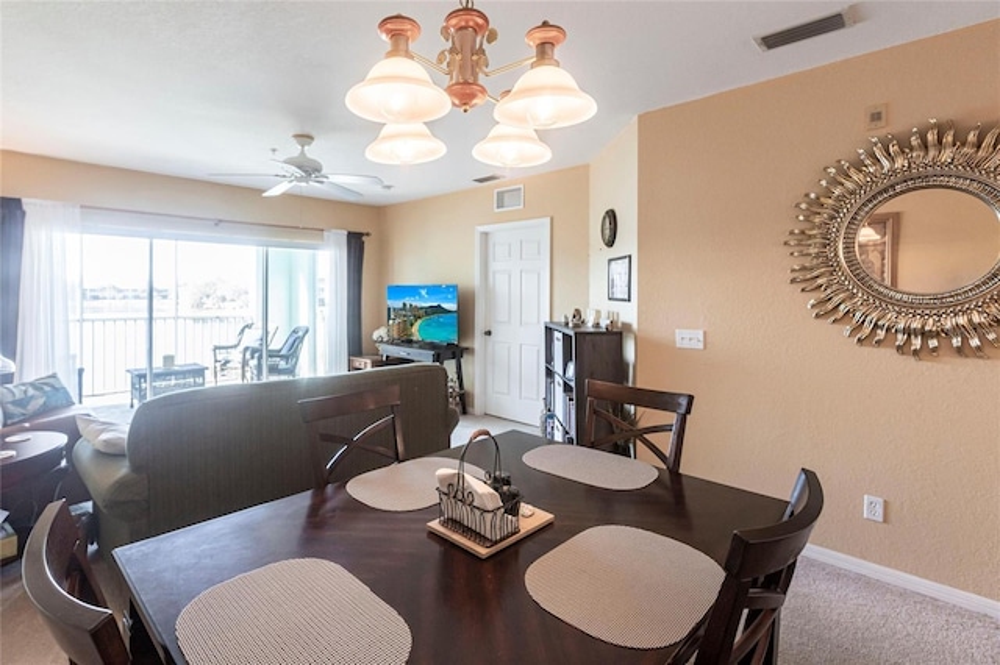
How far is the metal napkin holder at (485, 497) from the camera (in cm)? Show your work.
Edge pixels: (482, 429), (482, 546)
Physical size ≈ 28.8 cm
Size in the image = 546 - 429 = 117 px
Focal length ≈ 480 px
Depth = focal length × physical size / size in the image = 480 × 28.8 / 117 = 118.2 cm
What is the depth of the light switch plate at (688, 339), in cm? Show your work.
Edge pixels: (674, 339), (705, 339)
Physical size ≈ 18.7 cm
Size in the image = 705 - 674 = 31 px
Depth = focal length × physical size / size in the image = 480 × 18.7 / 31 = 289.5 cm
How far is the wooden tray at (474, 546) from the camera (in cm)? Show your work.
Edge pixels: (428, 531), (554, 516)
Physical size ≈ 31.4 cm
Size in the image = √((554 - 428)² + (531 - 516)²) = 127 px
Depth = focal length × physical size / size in the image = 480 × 31.4 / 127 = 118.7 cm
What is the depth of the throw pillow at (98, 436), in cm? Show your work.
Edge pixels: (77, 428), (127, 442)
Physical size ≈ 24.5 cm
Size in the image = √((127 - 77)² + (442 - 428)²) = 52 px
Depth = focal length × physical size / size in the image = 480 × 24.5 / 52 = 226.2 cm
